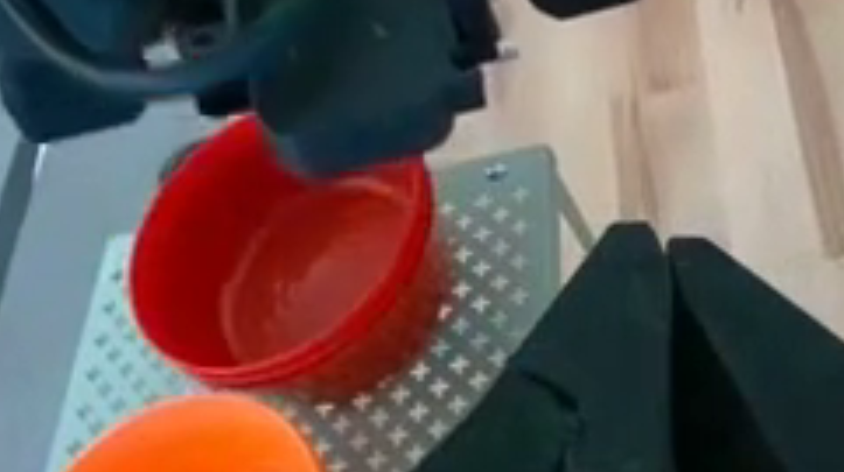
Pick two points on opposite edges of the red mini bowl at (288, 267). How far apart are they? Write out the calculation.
Actual size ≈ 12.3 cm
Edges: (141, 230), (440, 305)
Size in the image = √((440 - 141)² + (305 - 230)²) = 308 px
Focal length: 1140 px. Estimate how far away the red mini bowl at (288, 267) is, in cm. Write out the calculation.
Distance from the camera = focal length × actual size / size in the image = 1140 × 12.3 / 308 = 45.5 cm
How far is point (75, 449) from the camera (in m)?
0.463
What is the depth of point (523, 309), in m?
0.437
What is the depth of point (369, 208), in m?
0.483
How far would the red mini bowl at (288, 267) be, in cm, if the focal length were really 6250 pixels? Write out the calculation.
Distance from the camera = focal length × actual size / size in the image = 6250 × 12.3 / 308 = 249.6 cm
